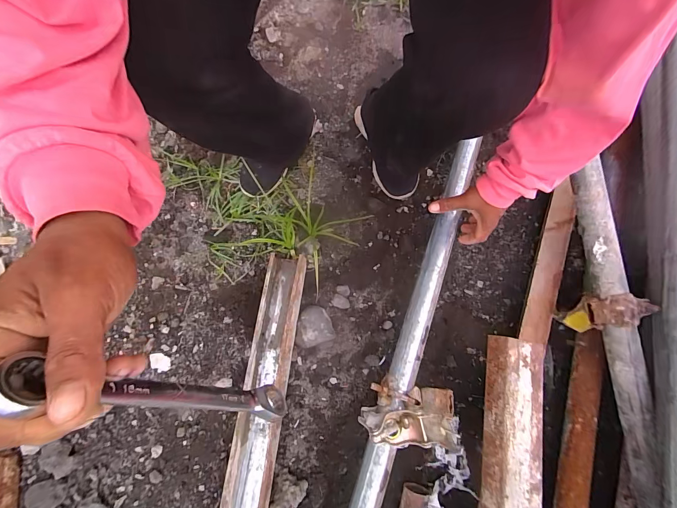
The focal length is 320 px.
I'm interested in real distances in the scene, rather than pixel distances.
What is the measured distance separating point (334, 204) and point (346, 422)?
0.485 m

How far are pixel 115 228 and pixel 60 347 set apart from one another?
84 mm

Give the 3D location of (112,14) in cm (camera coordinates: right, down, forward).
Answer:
(-16.3, -17.2, 23.2)

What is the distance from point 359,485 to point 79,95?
1.929 ft

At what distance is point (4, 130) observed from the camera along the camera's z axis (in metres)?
0.198

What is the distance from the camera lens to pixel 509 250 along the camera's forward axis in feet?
2.431

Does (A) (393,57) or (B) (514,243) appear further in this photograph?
(A) (393,57)

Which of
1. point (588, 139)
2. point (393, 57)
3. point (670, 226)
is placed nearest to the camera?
point (588, 139)

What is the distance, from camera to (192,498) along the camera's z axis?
0.618 meters

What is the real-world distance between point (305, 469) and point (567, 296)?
0.663m

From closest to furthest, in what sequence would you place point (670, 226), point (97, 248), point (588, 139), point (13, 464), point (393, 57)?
1. point (97, 248)
2. point (588, 139)
3. point (670, 226)
4. point (13, 464)
5. point (393, 57)

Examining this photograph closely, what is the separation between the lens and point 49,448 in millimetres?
592

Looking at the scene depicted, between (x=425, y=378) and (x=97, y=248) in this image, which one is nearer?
(x=97, y=248)

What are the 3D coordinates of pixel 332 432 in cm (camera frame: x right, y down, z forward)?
(-1.2, 36.6, 66.0)

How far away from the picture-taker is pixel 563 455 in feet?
1.896

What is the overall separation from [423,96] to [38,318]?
42.2 cm

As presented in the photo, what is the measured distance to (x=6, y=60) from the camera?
0.665 ft

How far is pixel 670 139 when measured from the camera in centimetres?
55.7

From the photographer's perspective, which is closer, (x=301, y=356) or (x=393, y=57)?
(x=301, y=356)

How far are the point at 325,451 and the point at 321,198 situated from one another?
0.554 m

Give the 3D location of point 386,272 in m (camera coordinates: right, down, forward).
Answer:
(0.110, 0.044, 0.736)

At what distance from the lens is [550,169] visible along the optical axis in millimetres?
421

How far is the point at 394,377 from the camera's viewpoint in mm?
548
